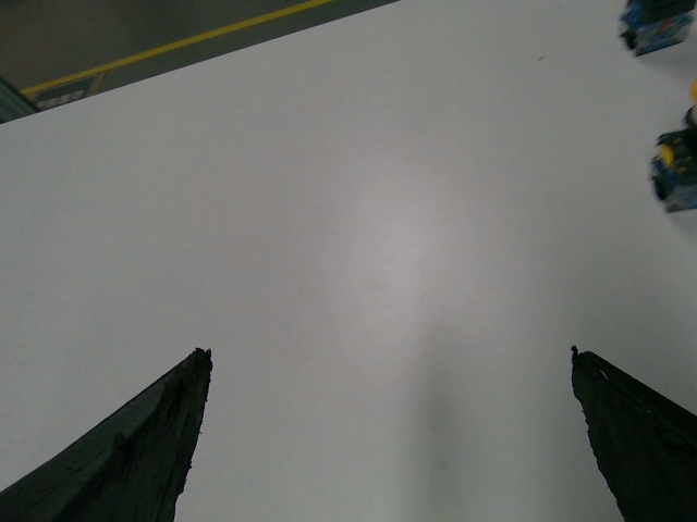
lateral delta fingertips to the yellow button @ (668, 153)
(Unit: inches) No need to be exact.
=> 6 in to the right
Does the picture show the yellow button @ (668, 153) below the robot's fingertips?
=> no
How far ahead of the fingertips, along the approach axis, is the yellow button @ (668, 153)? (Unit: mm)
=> 156 mm
